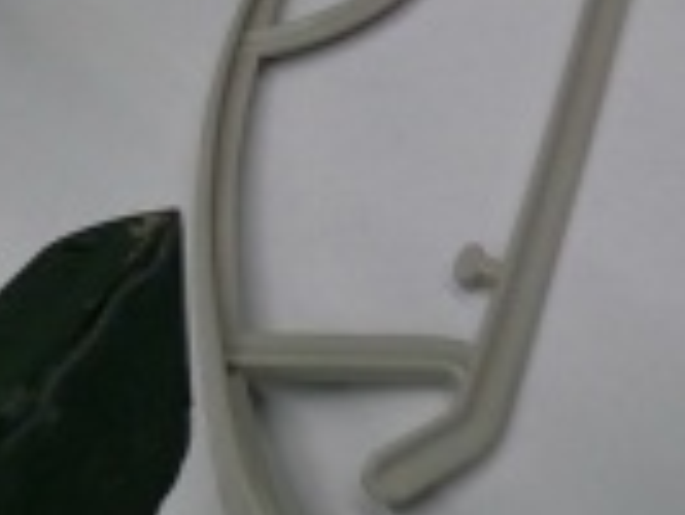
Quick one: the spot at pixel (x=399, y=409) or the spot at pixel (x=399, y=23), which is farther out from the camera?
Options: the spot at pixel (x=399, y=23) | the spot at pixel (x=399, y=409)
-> the spot at pixel (x=399, y=23)
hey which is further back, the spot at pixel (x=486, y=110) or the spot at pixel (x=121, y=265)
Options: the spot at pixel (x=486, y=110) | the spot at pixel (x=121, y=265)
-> the spot at pixel (x=486, y=110)
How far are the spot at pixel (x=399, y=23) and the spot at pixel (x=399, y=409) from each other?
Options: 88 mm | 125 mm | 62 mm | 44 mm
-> 125 mm
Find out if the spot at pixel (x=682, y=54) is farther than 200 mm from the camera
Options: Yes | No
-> Yes
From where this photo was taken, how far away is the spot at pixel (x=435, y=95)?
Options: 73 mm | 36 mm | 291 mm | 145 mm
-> 291 mm
